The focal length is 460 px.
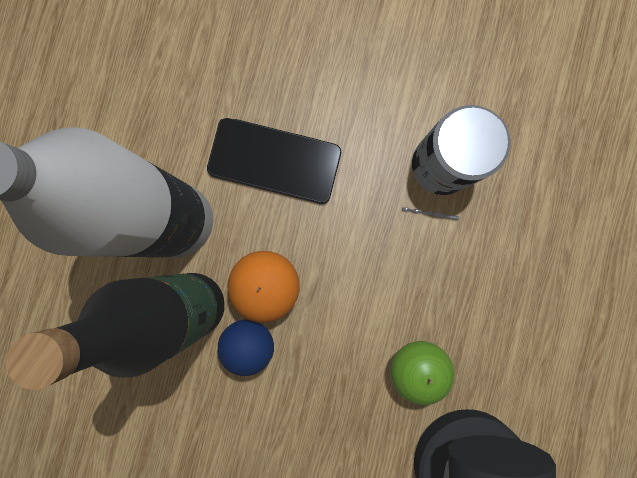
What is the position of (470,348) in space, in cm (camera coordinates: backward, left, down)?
(-54.0, -17.8, 12.8)

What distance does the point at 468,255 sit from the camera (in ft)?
1.787

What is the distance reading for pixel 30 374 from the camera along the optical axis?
0.242 metres

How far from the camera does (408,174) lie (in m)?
0.549

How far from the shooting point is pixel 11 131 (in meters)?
0.552

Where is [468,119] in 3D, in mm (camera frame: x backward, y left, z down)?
(-441, -143, -115)

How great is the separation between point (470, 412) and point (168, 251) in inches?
14.76

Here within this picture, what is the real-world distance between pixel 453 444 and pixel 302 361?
18.4 cm

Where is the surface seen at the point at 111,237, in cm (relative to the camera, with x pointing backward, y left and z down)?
(-31.2, 14.0, -0.1)

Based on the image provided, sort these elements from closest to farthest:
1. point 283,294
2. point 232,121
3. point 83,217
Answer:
point 83,217
point 283,294
point 232,121

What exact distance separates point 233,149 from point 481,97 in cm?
30.3

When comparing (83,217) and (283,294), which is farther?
(283,294)

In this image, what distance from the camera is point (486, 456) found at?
0.431 m

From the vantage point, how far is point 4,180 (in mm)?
236

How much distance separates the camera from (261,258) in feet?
1.591

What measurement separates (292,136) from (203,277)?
0.193 metres

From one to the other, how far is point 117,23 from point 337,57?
27.0cm

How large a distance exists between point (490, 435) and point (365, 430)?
0.449 ft

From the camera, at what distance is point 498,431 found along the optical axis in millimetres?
501

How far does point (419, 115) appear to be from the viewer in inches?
21.74

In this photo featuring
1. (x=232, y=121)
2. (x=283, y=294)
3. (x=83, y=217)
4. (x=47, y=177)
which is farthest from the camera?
(x=232, y=121)

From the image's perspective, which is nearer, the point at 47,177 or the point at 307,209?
the point at 47,177

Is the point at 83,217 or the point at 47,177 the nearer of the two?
the point at 47,177
